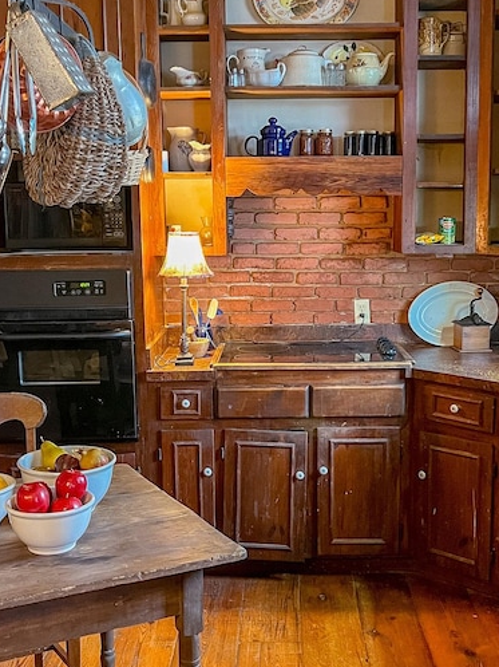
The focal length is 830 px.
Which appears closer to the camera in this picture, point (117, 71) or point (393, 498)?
point (117, 71)

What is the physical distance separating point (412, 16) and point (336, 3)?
0.36m

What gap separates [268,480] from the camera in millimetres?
3357

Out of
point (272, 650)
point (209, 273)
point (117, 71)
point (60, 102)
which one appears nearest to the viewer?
point (60, 102)

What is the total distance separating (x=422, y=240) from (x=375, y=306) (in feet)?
1.37

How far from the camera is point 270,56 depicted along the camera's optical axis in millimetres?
3669

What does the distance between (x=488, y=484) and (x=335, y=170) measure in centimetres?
139

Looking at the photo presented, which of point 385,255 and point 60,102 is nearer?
point 60,102

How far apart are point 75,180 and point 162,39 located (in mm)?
2015

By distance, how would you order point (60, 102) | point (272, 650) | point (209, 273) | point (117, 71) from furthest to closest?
point (209, 273) → point (272, 650) → point (117, 71) → point (60, 102)

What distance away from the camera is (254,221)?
378cm

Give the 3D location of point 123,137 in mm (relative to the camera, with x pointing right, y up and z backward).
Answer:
(-267, 417, -1773)

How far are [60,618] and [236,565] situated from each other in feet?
5.78

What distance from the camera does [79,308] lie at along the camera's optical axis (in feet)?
10.8

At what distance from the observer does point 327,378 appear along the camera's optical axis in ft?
10.9

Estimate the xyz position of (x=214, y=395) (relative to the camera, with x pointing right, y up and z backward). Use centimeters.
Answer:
(-14, -25, -334)

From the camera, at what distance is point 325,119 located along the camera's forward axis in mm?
3692

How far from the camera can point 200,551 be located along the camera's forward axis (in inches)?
74.2

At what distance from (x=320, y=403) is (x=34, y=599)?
5.85 feet

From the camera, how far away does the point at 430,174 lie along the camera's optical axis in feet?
12.0

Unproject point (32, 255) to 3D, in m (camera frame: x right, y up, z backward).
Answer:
(-0.85, 0.31, -3.26)

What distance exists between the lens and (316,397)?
330 centimetres

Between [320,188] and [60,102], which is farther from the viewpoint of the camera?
[320,188]
